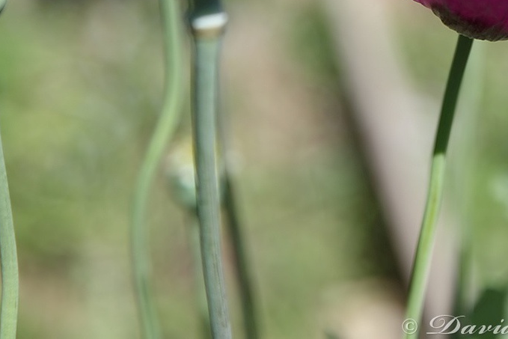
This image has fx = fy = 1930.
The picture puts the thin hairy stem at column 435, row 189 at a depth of 46.0 centimetres.
